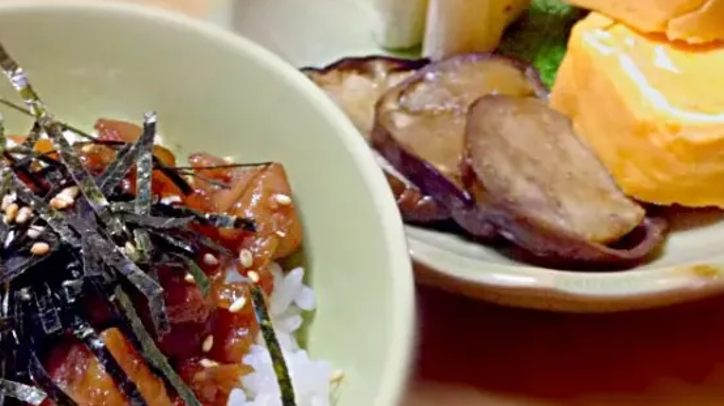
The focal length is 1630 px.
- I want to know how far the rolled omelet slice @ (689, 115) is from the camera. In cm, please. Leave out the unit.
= 30.7
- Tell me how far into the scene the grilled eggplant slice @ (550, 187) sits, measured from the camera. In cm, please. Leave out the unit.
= 30.8
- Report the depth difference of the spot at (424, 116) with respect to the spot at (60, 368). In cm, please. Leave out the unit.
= 7.4
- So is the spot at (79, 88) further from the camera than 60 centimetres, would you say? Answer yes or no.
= no
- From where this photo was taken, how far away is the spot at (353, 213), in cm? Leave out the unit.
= 26.4
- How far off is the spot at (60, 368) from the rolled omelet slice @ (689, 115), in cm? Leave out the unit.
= 13.3
